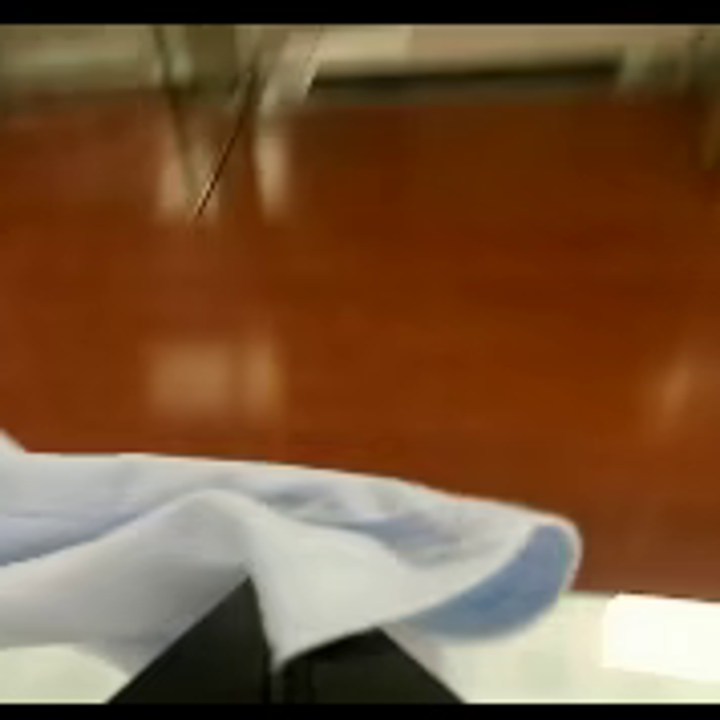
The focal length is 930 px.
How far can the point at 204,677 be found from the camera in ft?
0.440

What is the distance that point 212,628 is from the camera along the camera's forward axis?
0.155 meters

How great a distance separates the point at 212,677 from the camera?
13.5 cm

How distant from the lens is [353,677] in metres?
0.140
